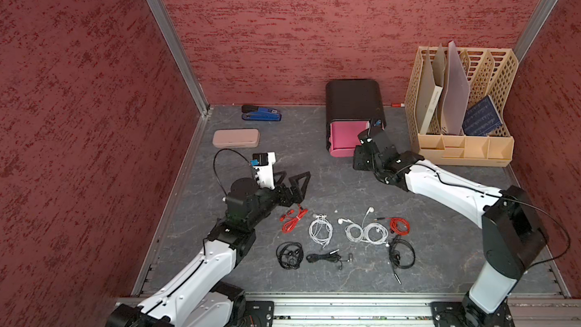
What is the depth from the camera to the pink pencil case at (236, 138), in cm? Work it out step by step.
True span ≈ 17.6 cm
Edges: (212, 138), (259, 138)
Span in the image = 259 - 212 = 47 px
Focal length ≈ 300 px
Distance = focal length * true span / span in the image = 300 * 17.6 / 47 = 112.3 cm
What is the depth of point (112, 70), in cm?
75.6
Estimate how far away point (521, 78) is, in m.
1.056
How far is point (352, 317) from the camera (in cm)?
77.0
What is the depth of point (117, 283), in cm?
77.8
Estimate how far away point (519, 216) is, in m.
0.516
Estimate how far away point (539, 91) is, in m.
0.967
